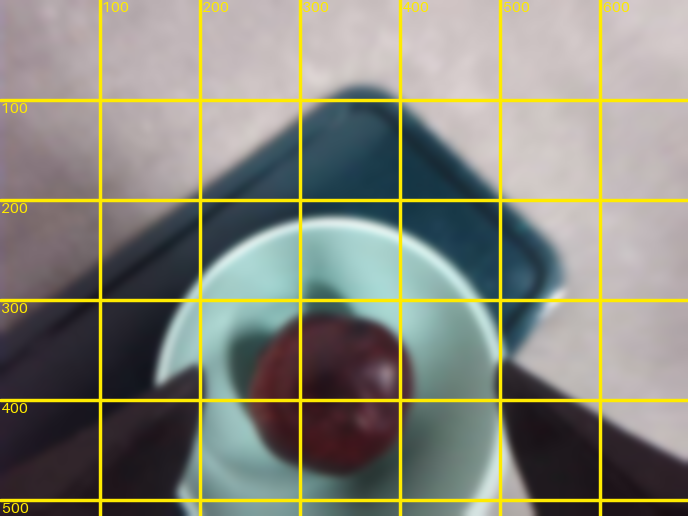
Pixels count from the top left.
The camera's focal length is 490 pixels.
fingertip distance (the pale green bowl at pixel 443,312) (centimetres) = 9.3
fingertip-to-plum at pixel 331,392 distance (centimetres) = 5.5
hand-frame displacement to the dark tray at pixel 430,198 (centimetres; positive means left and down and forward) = (-4.3, -0.7, 16.3)
